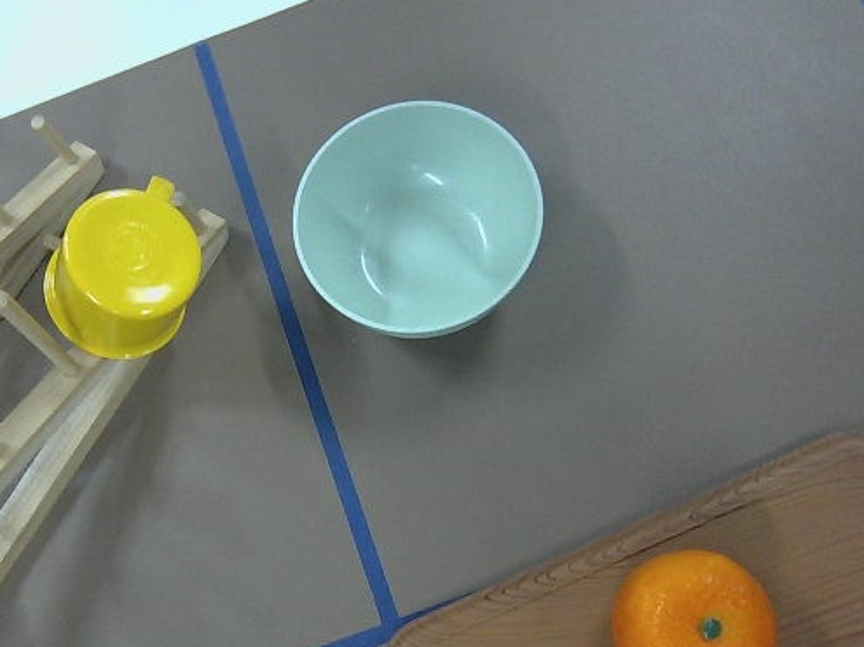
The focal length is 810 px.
### Which direction, right or left as seen in the image, should the yellow cup be nudged to get it closer to the orange near 695,625?
Right

### To tow the yellow cup farther from the orange near 695,625, which way should the robot drag it, left or right?
Left

